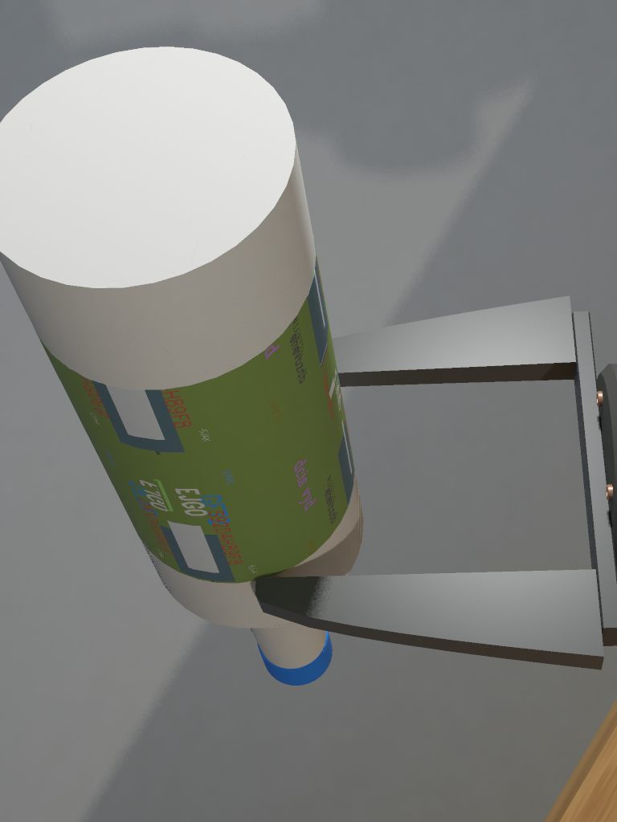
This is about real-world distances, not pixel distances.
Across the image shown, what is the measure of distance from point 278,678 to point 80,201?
298mm

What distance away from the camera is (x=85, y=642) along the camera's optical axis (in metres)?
1.590

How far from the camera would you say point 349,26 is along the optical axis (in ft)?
5.354

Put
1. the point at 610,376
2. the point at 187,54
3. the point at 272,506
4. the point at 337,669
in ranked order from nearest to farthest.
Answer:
the point at 187,54 < the point at 272,506 < the point at 610,376 < the point at 337,669

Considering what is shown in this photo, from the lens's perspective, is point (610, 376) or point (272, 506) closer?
point (272, 506)

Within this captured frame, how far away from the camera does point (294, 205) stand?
29.7cm

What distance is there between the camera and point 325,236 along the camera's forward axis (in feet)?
5.303

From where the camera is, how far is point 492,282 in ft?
5.286

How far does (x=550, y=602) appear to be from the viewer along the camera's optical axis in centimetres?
38.1

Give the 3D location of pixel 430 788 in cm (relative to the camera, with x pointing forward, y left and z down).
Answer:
(157.5, -15.0, 46.5)

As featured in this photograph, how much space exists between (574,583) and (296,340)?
12.4cm

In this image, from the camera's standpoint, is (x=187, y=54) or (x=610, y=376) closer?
(x=187, y=54)

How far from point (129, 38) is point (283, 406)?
1399 millimetres

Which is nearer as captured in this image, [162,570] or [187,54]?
[187,54]

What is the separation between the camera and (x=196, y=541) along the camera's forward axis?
1.246ft

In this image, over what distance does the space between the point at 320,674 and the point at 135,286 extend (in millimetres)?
300

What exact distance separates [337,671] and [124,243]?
135.2 cm

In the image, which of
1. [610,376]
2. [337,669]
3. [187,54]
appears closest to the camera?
[187,54]

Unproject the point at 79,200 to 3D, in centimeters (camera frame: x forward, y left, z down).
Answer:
(29.3, 5.2, -4.8)

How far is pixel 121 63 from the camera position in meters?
0.317

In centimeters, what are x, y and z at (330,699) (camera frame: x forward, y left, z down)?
(158.3, -2.7, 35.7)

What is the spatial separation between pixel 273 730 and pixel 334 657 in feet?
0.385

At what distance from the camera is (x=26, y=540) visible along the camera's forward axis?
5.241 feet
